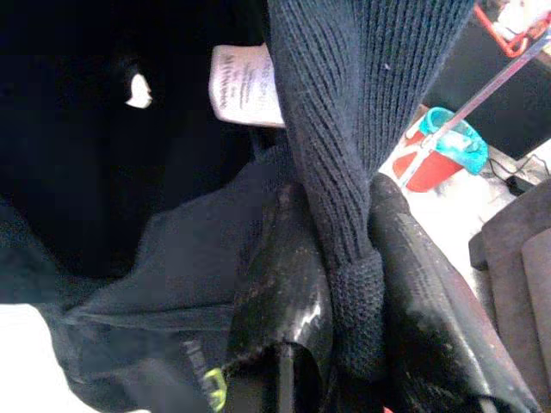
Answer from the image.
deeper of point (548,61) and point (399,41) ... point (548,61)
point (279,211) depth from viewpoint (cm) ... 7
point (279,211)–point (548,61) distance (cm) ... 141
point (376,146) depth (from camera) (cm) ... 7
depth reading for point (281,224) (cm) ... 6
